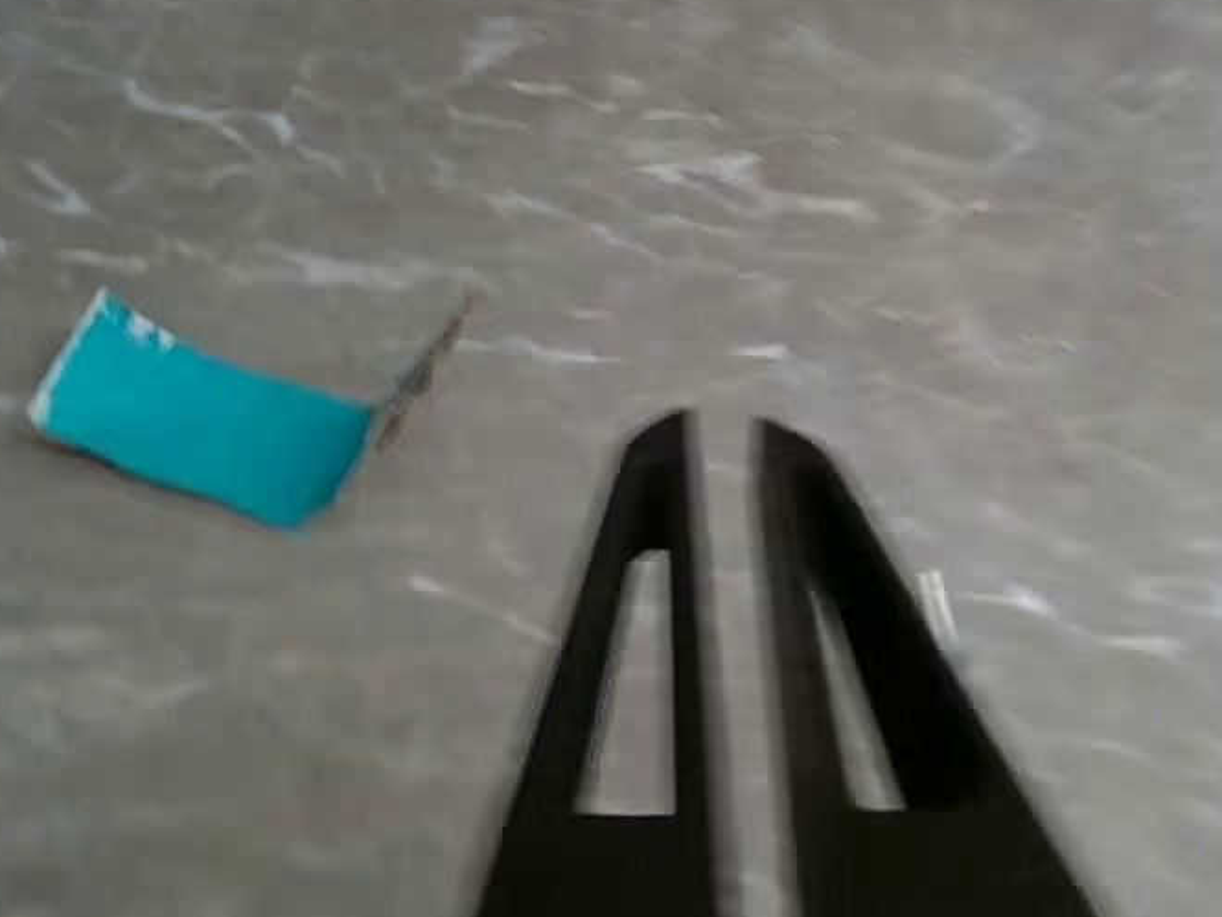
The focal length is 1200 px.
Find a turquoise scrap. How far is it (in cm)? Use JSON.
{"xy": [205, 426], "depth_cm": 29.9}
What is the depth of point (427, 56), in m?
0.378
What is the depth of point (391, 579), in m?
0.295
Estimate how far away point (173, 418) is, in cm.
29.7
